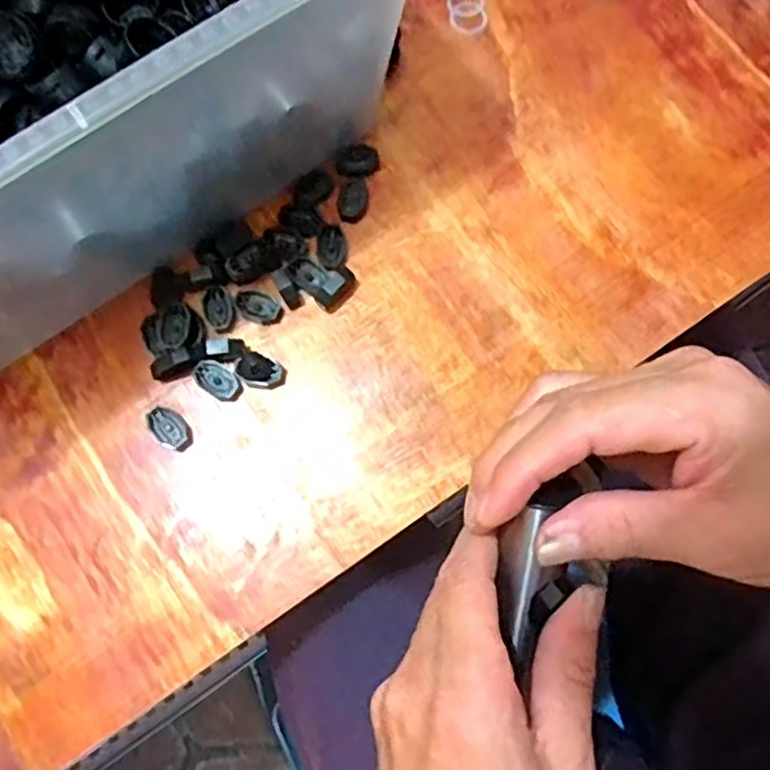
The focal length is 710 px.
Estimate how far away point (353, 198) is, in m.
0.353
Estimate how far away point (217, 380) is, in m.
0.332
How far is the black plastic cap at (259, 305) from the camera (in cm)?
34.4
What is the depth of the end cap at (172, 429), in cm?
33.3
